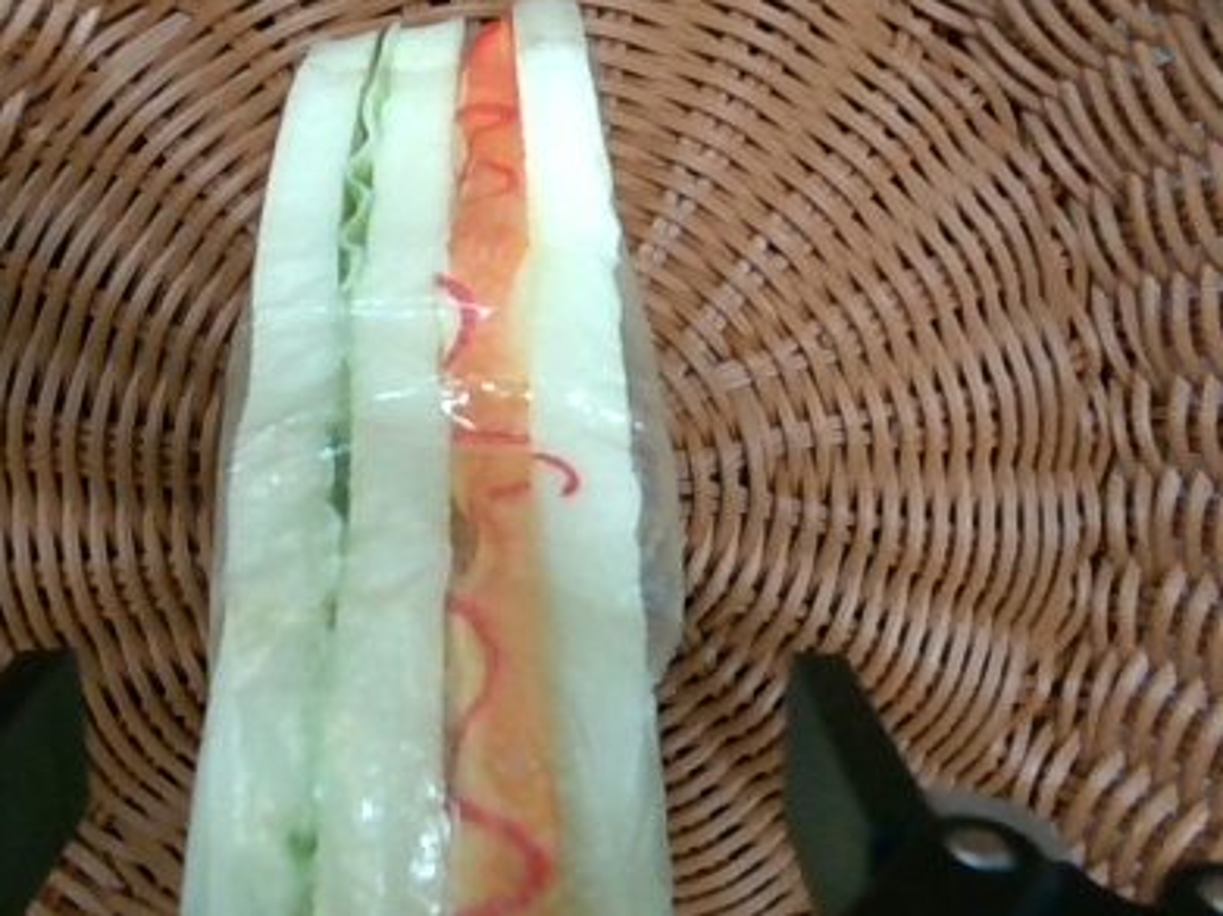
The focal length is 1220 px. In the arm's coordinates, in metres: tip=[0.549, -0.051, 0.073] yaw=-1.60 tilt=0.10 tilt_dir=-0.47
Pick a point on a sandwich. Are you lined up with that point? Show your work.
Sandwich: at (436, 558)
Going straight down, the gripper lands at: (444, 676)
Error right in the image: about 0.000 m
Error up in the image: about 0.025 m
Image right, in the arm's axes = (cos(yaw), sin(yaw)) = (cos(-1.60), sin(-1.60)) = (-0.029, -1.000)
Image up, in the arm's axes = (-sin(yaw), cos(yaw)) = (1.000, -0.029)
Move = error right * image right + error up * image up = 0.000 * (-0.029, -1.000) + 0.025 * (1.000, -0.029) = (0.025, -0.001) m
Target = tip + move = (0.549, -0.051) + (0.025, -0.001) = (0.574, -0.052) m
Distance to move = sqrt(0.025^2 + (-0.001)^2) = 0.025 m
Lined up (within 0.02 m)? 0.025 >= 0.02, so no
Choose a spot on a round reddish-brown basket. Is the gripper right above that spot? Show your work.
Round reddish-brown basket: at (996, 214)
Going straight down, the gripper lands at: (444, 676)
Error right in the image: about 0.099 m
Error up in the image: about 0.061 m
Image right, in the arm's axes = (cos(yaw), sin(yaw)) = (cos(-1.60), sin(-1.60)) = (-0.029, -1.000)
Image up, in the arm's axes = (-sin(yaw), cos(yaw)) = (1.000, -0.029)
Move = error right * image right + error up * image up = 0.099 * (-0.029, -1.000) + 0.061 * (1.000, -0.029) = (0.058, -0.101) m
Target = tip + move = (0.549, -0.051) + (0.058, -0.101) = (0.607, -0.152) m
Distance to move = sqrt(0.058^2 + (-0.101)^2) = 0.116 m
Lined up (within 0.02 m)? 0.116 >= 0.02, so no
